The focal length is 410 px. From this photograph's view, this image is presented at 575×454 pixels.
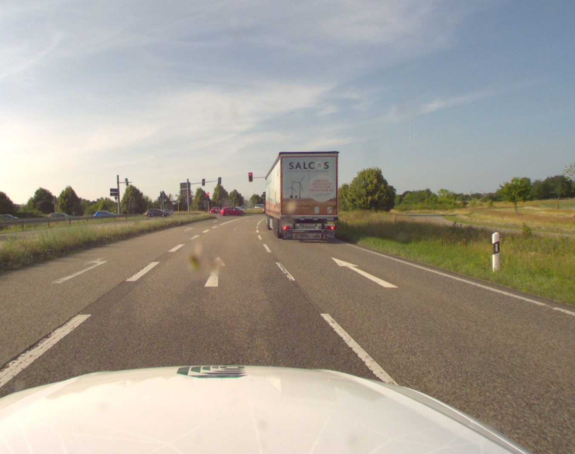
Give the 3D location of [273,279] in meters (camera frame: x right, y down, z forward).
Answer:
(-0.38, 1.12, 9.13)

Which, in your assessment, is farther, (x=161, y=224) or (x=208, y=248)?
(x=161, y=224)

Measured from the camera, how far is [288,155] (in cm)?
1847

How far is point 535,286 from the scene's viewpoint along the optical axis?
872cm

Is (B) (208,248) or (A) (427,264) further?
(B) (208,248)

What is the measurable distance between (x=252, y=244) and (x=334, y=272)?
8.23 metres

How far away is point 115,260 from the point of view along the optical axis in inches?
462

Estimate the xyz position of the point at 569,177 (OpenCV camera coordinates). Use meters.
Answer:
(19.02, -3.52, 33.24)

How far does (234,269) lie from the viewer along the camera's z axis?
1046 cm

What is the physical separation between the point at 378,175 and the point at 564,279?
54756 millimetres

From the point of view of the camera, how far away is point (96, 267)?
10365mm

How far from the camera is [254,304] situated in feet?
21.9

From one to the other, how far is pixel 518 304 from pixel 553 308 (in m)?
0.44

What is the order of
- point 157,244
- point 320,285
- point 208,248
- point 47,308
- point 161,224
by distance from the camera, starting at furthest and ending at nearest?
point 161,224 > point 157,244 > point 208,248 > point 320,285 > point 47,308

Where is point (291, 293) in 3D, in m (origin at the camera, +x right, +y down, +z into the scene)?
(0.00, 1.17, 7.64)

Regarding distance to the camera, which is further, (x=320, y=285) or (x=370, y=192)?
(x=370, y=192)

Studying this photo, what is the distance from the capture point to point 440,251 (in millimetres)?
15045

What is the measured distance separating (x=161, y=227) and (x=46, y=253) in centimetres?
1808

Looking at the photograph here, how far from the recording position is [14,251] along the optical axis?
10.5 metres

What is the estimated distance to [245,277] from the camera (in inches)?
360

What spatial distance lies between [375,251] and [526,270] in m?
5.51

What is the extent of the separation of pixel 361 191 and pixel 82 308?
59.3m

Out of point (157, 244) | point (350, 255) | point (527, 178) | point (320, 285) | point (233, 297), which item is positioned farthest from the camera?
point (527, 178)
